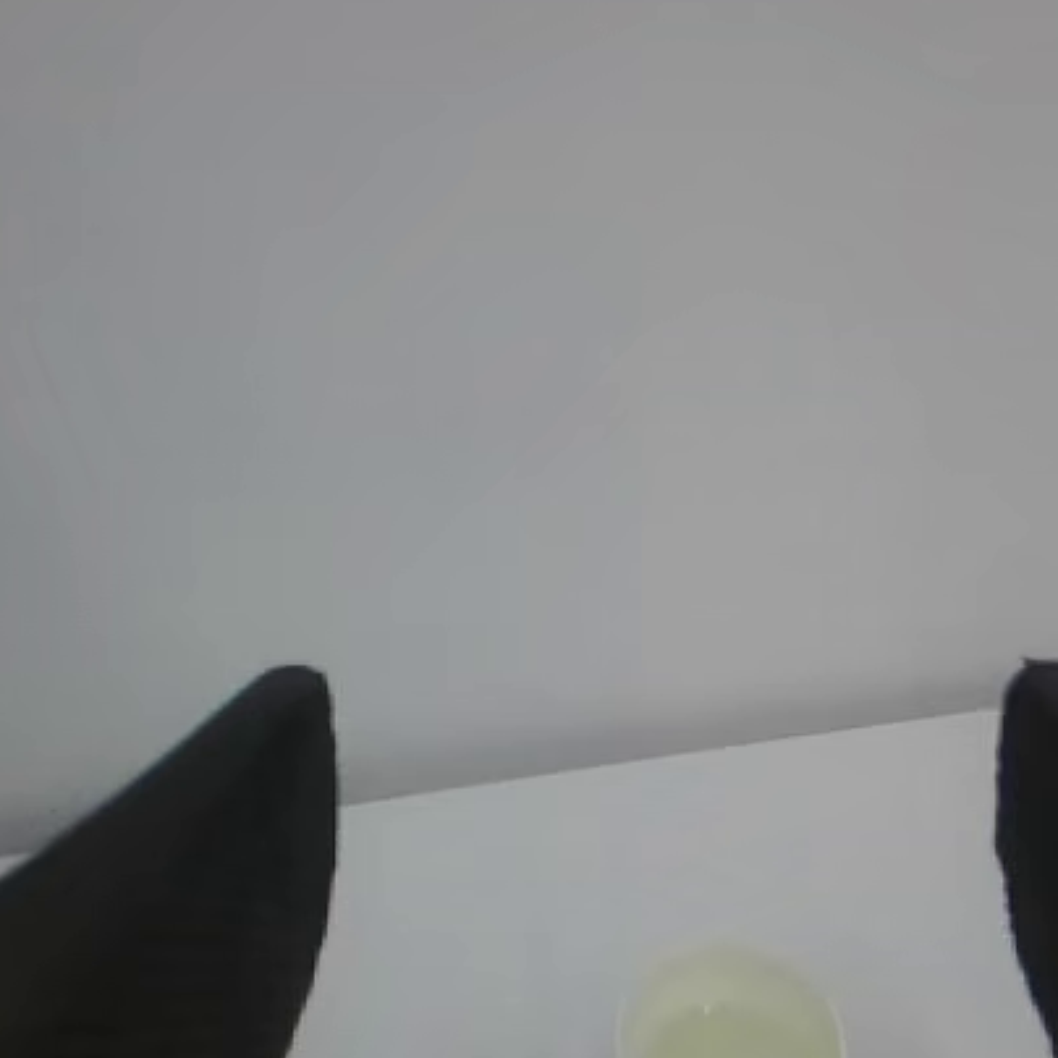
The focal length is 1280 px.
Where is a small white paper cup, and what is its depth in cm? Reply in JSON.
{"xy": [726, 1046], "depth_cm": 39.0}
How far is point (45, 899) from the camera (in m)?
0.080
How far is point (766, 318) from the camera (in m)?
0.534
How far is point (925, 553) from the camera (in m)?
0.616
